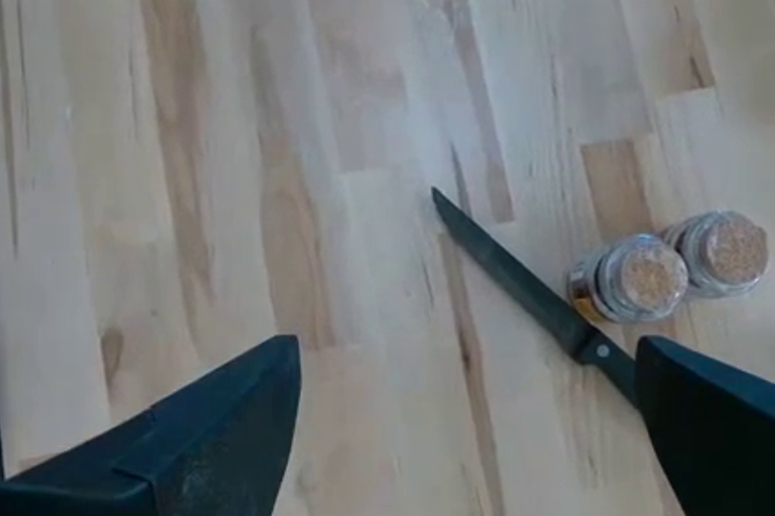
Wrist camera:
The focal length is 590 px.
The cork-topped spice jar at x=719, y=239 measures 3.7 cm across.
